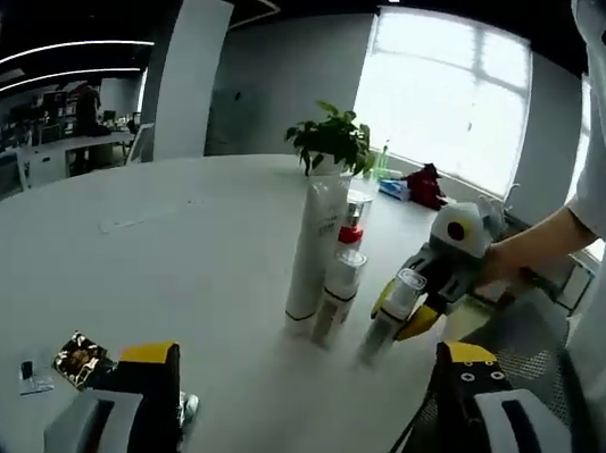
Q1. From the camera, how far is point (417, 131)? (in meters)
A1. 2.08 m

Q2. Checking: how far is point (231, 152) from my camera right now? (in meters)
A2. 3.30 m

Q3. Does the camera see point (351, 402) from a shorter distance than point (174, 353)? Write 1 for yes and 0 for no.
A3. 0

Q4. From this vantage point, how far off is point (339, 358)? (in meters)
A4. 0.25 m

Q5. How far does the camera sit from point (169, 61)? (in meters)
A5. 1.88 m

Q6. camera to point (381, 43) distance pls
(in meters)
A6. 1.98 m

